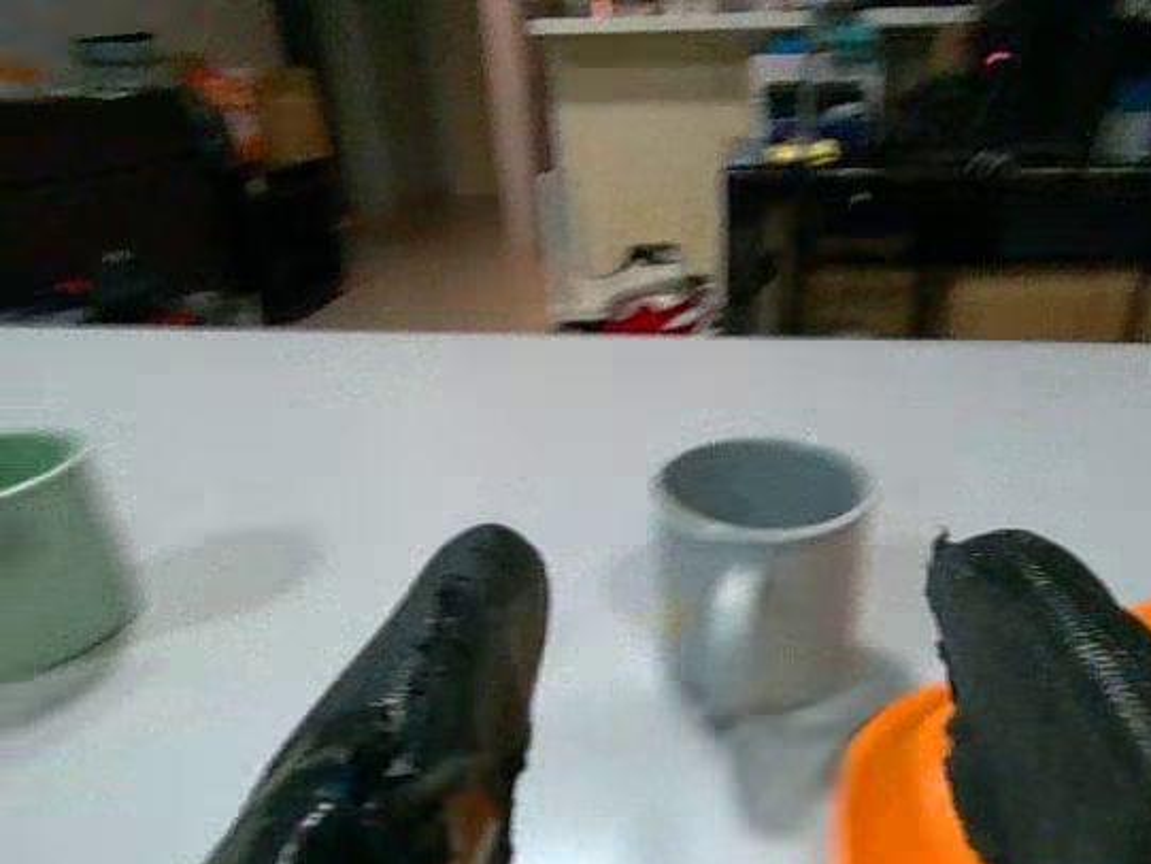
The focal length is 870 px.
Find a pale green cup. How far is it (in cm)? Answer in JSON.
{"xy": [54, 550], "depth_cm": 34.7}
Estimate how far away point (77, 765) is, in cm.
31.1
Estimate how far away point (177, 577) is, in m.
0.423
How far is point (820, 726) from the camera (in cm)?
31.4
